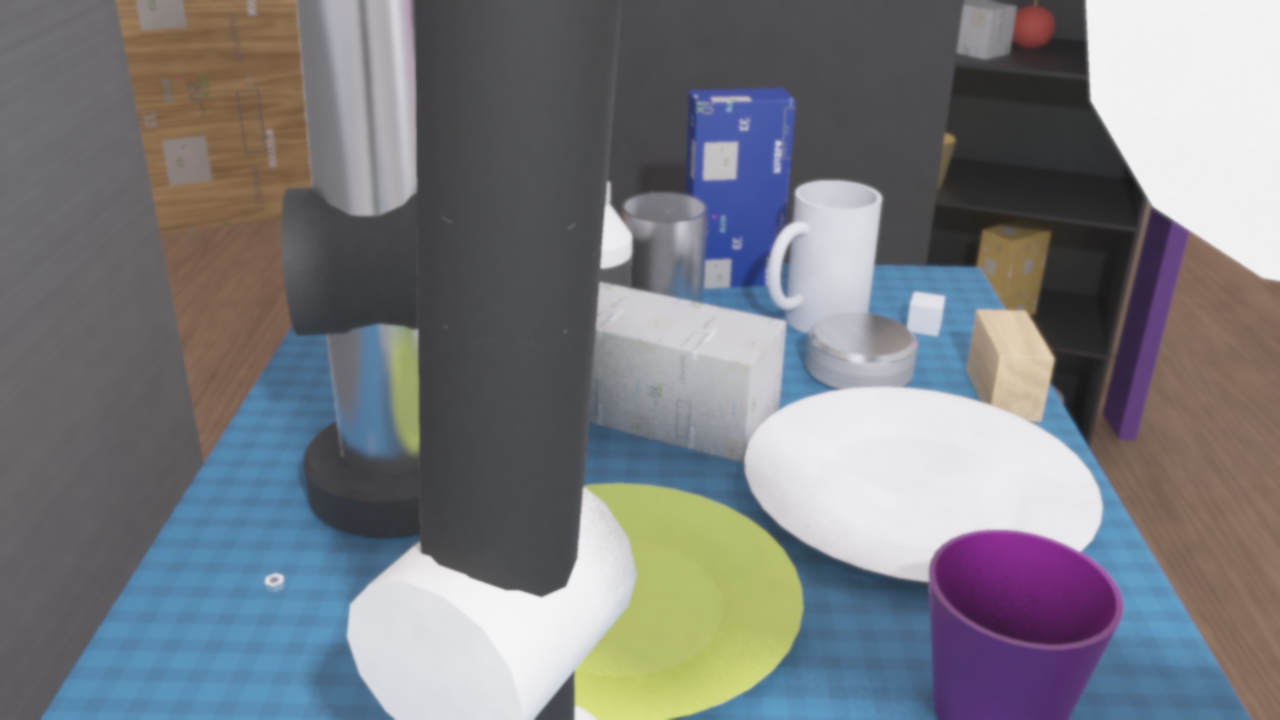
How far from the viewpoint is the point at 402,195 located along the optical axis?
66.6 cm

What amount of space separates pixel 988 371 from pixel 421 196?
0.60m

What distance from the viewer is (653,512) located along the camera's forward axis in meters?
0.74

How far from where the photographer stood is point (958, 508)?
2.495 ft

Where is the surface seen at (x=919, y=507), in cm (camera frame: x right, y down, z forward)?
(18.4, 9.7, 76.1)

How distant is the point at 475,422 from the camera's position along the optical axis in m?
0.39

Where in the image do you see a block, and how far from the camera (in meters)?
(925, 313), 0.986 meters

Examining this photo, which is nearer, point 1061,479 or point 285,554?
point 285,554

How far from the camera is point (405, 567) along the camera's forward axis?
439 millimetres

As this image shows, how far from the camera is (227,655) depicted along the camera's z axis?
634 millimetres

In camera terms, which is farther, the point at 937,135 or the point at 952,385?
the point at 937,135

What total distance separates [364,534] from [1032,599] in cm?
39.5

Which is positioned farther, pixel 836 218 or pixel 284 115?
pixel 284 115

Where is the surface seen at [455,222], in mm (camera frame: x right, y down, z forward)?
(-57, -43, 361)

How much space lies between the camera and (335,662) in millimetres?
630

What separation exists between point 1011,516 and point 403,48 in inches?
18.81

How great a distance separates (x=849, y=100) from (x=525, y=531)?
0.99 metres

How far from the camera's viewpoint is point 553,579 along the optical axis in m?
0.44

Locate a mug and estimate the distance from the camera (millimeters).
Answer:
(827,252), 952 millimeters
